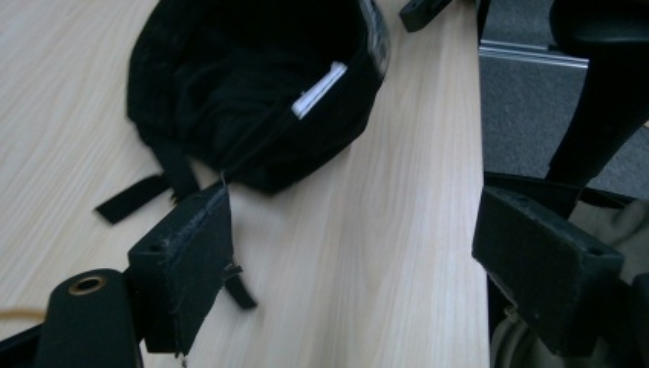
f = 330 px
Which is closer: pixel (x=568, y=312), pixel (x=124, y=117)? pixel (x=568, y=312)
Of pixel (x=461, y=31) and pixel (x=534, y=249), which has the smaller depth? pixel (x=534, y=249)
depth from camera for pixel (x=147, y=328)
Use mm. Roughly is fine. 67
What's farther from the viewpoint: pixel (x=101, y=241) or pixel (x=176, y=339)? pixel (x=101, y=241)
